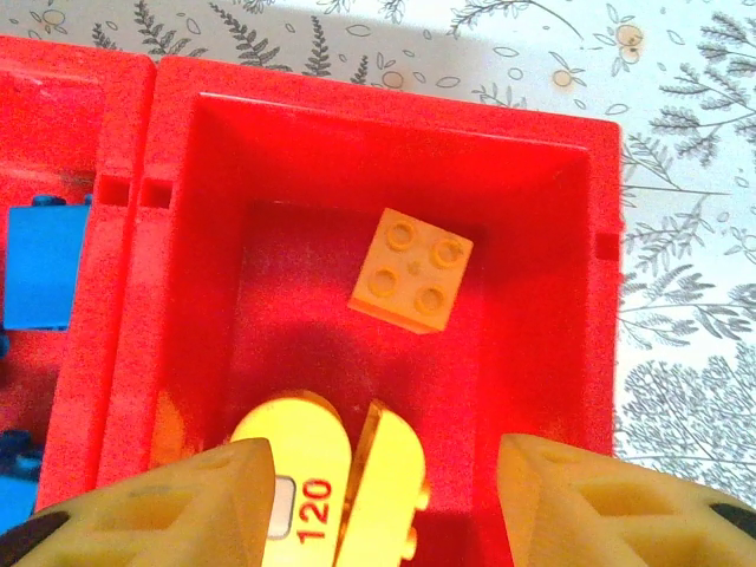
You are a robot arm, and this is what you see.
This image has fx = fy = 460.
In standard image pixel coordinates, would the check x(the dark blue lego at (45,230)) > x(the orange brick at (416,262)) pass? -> no
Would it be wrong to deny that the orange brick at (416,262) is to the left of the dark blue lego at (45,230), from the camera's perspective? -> no
